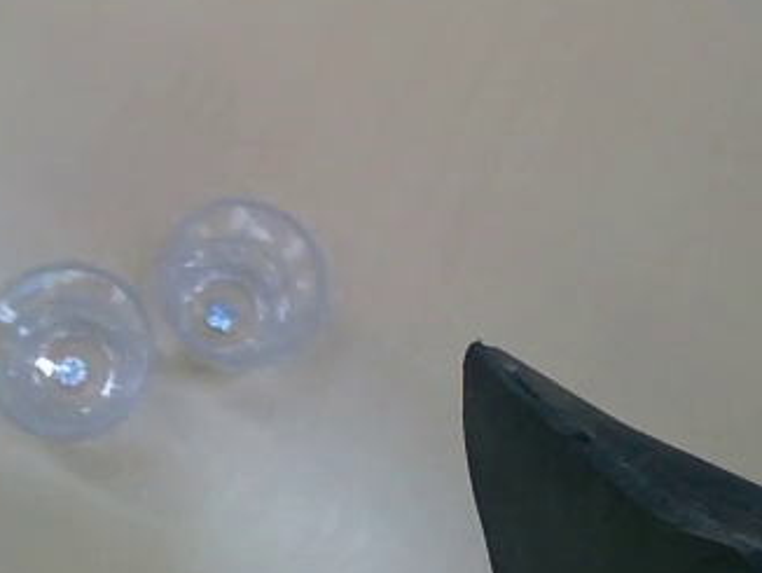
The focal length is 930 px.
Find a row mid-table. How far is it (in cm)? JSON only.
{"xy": [66, 349], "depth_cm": 39.2}
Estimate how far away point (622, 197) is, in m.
0.454
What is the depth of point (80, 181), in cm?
41.7
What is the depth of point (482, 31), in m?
0.468
